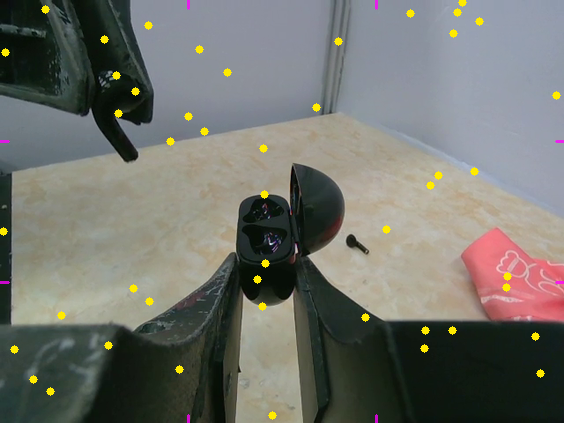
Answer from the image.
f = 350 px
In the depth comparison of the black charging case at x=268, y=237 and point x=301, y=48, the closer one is the black charging case at x=268, y=237.
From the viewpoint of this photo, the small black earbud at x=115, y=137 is 12 centimetres away.
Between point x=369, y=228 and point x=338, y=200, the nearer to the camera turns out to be point x=338, y=200.
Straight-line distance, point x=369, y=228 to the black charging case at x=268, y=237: 38 centimetres.
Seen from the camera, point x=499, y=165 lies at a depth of 60 centimetres.
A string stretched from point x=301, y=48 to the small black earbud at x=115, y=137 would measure 78 centimetres.
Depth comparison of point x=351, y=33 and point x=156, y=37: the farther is point x=351, y=33.
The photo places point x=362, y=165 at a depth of 64 centimetres.
